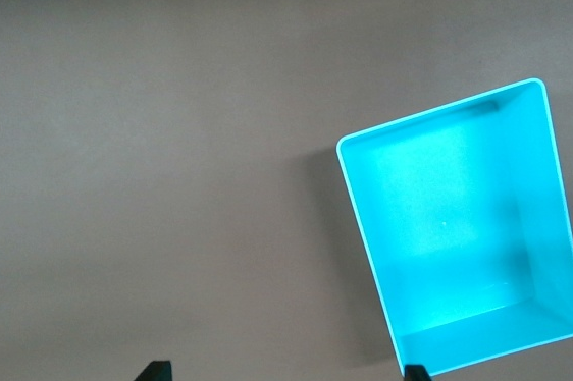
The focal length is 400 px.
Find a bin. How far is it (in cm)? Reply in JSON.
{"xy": [448, 217], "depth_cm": 56.2}
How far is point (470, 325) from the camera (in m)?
0.568
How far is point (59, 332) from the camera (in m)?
0.597
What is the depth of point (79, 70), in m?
0.524
